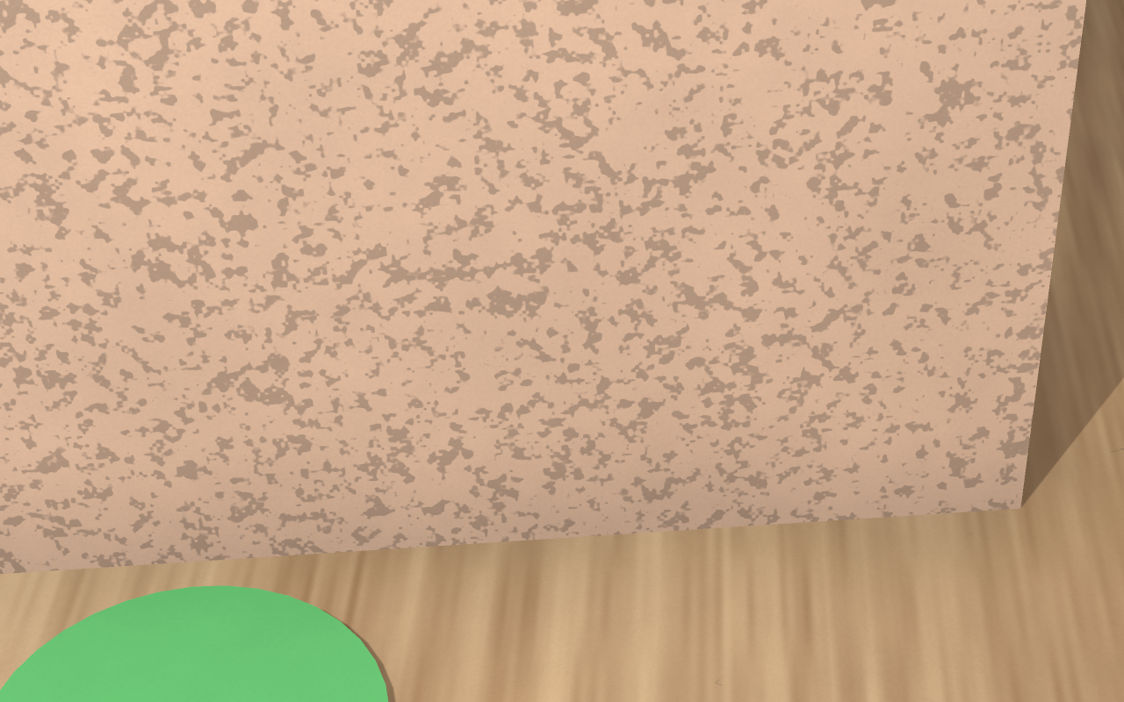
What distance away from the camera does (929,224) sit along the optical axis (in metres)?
0.463

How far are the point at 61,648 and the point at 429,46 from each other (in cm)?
17.0

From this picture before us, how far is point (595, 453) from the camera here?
0.498 metres

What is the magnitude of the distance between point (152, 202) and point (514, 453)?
0.353ft

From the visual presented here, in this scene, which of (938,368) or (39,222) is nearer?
(39,222)

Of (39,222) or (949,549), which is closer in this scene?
(39,222)

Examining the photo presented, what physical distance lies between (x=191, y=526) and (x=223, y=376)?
47mm

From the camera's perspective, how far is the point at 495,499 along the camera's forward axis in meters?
0.506

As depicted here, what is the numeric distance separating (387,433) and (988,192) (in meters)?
0.150

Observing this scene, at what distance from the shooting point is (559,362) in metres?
0.481

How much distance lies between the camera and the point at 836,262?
46.8 cm

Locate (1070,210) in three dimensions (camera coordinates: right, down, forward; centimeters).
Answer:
(15.3, -4.2, 62.0)

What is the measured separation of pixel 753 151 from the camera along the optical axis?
448 millimetres

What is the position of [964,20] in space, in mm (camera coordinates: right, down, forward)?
(84, -69, 432)

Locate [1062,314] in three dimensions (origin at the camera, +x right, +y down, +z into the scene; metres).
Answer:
(0.140, -0.010, 0.579)

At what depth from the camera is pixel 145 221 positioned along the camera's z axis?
451 mm

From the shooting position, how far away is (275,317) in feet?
1.538

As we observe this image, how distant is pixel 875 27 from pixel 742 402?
102mm

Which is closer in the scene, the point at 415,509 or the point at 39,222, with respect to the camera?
the point at 39,222

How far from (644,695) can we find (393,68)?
153 mm

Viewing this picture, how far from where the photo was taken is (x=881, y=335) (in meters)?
0.481
